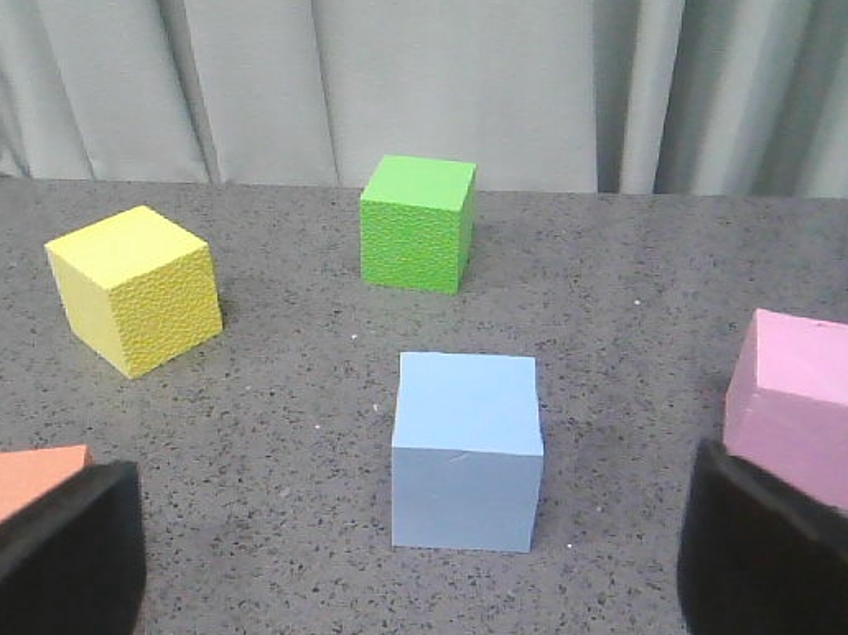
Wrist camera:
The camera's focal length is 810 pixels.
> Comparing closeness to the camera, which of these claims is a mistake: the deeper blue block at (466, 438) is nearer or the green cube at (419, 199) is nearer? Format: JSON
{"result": "the green cube is nearer"}
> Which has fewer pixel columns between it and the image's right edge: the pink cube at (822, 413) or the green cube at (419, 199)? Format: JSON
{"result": "the pink cube"}
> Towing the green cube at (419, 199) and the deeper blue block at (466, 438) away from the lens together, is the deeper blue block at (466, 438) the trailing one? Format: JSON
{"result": "yes"}
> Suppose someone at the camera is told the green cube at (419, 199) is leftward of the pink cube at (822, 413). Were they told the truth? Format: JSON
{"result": "yes"}
